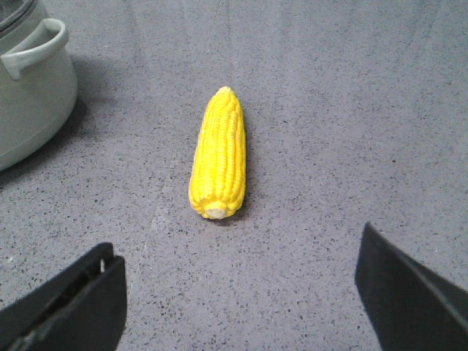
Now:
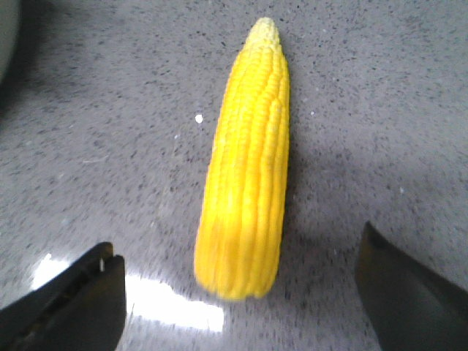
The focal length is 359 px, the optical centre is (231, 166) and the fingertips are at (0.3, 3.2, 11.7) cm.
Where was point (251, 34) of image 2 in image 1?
[217, 92]
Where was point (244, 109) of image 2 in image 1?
[215, 114]
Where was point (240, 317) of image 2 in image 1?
[224, 242]
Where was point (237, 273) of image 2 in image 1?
[217, 184]
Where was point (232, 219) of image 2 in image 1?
[212, 159]
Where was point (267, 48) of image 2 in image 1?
[226, 93]
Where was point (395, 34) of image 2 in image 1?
[305, 97]
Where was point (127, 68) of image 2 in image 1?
[142, 122]
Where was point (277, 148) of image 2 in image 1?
[237, 130]
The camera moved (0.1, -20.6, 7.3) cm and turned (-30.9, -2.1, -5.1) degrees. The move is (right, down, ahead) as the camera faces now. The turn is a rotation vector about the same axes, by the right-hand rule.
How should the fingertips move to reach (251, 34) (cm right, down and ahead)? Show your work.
Same point in image 1: (217, 92)
Lens distortion: small
With the camera's turn undone = (217, 92) rotated by (30.9, 2.1, 5.1) degrees = (248, -164)
Disparity in y = -164 - 34 = -198 px
Pixels from centre = -164 - 166 = -330 px
Depth = (focal length * move down - pixels from centre * move ahead) / disparity = (359 * (-20.6) - (-330) * 7.3) / (-198) = (-7395.4 - (-2409)) / (-198) = -4986.4 / (-198) = 25.2 cm
Right of the camera = (x - centre x) * depth / focal length = (251 - 231) * 25.2 / 359 = 1.4 cm
Down from the camera = (y - centre y) * depth / focal length = (34 - 166) * 25.2 / 359 = -9.3 cm
From the fingertips = (right, down, depth) - fingertips = (1.4, -9.3, 25.2) - (0.3, 3.2, 11.7) = (1.1, -12.5, 13.5) cm
If I closed now, would that point be between the fingertips? no
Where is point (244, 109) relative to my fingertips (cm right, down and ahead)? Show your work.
Same point in image 1: (215, 114)
Lens distortion: small
With the camera's turn undone = (215, 114) rotated by (30.9, 2.1, 5.1) degrees = (242, -127)
Disparity in y = -127 - 109 = -236 px
Pixels from centre = -127 - 166 = -293 px
Depth = (focal length * move down - pixels from centre * move ahead) / disparity = (359 * (-20.6) - (-293) * 7.3) / (-236) = (-7395.4 - (-2138.9)) / (-236) = -5256.5 / (-236) = 22.3 cm
Right of the camera = (x - centre x) * depth / focal length = (244 - 231) * 22.3 / 359 = 0.8 cm
Down from the camera = (y - centre y) * depth / focal length = (109 - 166) * 22.3 / 359 = -3.5 cm
From the fingertips = (right, down, depth) - fingertips = (0.8, -3.5, 22.3) - (0.3, 3.2, 11.7) = (0.5, -6.7, 10.6) cm
If I closed now, would that point be between the fingertips? no
